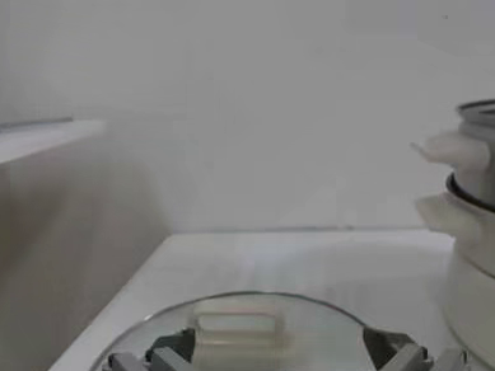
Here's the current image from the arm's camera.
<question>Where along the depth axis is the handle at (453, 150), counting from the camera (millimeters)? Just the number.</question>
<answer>339</answer>
